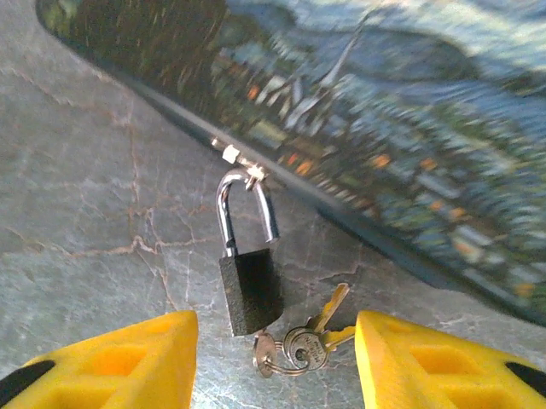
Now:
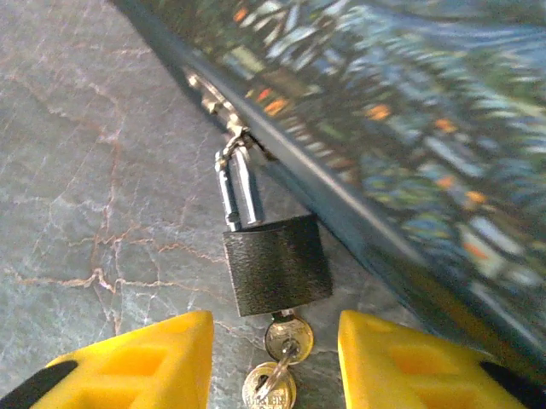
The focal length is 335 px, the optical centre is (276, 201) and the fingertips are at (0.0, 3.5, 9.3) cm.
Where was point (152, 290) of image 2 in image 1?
[189, 247]
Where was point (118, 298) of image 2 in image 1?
[160, 258]
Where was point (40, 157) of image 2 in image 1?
[59, 145]
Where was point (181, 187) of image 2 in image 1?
[198, 158]
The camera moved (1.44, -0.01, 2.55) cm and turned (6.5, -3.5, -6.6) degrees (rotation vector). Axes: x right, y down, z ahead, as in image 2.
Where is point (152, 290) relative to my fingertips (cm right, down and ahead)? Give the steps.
In image 1: (189, 247)
Lens distortion: small
Without the rotation = (189, 247) rotated by (-6.5, 3.5, 6.6) degrees = (202, 276)
Parallax in x = 202 − 152 = 50 px
Pixels from centre = 202 − 276 = -74 px
Depth = (focal length × move right − pixels from centre × move ahead) / parallax = (335 × 1.44 − (-74) × 2.55) / 50 = (482.4 − (-188.7)) / 50 = 671.1 / 50 = 13.4 cm
Right of the camera = (x − centre x) × depth / focal length = (152 − 276) × 13.4 / 335 = -5.0 cm
Down from the camera = (y − centre y) × depth / focal length = (290 − 201) × 13.4 / 335 = 3.6 cm
From the fingertips = (right, down, depth) − fingertips = (-5.0, 3.6, 13.4) − (0.0, 3.5, 9.3) = (-5.0, 0.1, 4.1) cm
Between the fingers? no
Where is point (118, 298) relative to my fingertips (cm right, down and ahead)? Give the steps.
In image 1: (160, 258)
Lens distortion: small
Without the rotation = (160, 258) rotated by (-6.5, 3.5, 6.6) degrees = (172, 284)
Parallax in x = 172 − 118 = 54 px
Pixels from centre = 172 − 276 = -104 px
Depth = (focal length × move right − pixels from centre × move ahead) / parallax = (335 × 1.44 − (-104) × 2.55) / 54 = (482.4 − (-265.2)) / 54 = 747.6 / 54 = 13.8 cm
Right of the camera = (x − centre x) × depth / focal length = (118 − 276) × 13.8 / 335 = -6.5 cm
Down from the camera = (y − centre y) × depth / focal length = (298 − 201) × 13.8 / 335 = 4.0 cm
From the fingertips = (right, down, depth) − fingertips = (-6.5, 4.0, 13.8) − (0.0, 3.5, 9.3) = (-6.5, 0.5, 4.5) cm
Between the fingers? no
